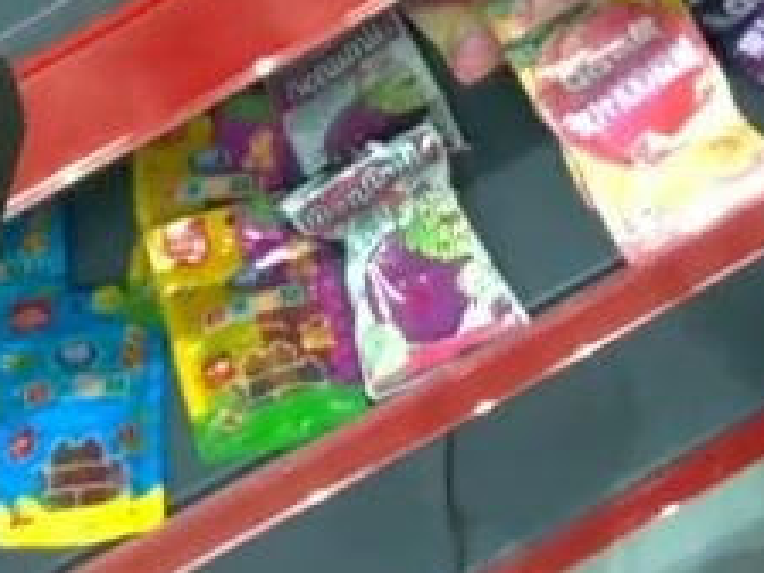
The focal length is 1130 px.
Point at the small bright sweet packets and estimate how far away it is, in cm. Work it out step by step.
Pixel: (414, 206)
Edge pixels: (355, 165), (450, 358)
Span in the image = √((450 − 355)² + (358 − 165)²) = 215 px
True span ≈ 13.4 cm
Distance = focal length × true span ÷ span in the image = 1130 × 13.4 ÷ 215 = 70.4 cm
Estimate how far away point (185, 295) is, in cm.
72.1
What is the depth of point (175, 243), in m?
0.735
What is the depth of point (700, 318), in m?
1.045
